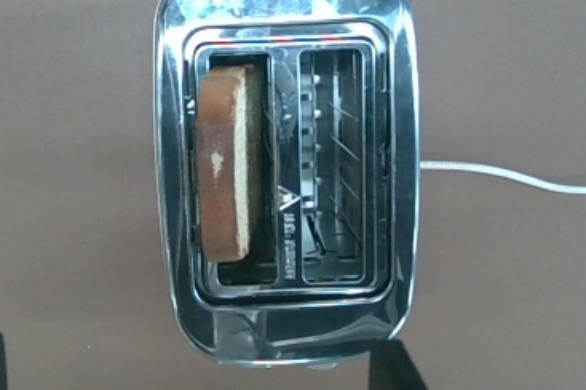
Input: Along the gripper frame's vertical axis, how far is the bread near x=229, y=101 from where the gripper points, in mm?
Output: up by 55
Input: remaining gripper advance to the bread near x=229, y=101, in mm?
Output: 156
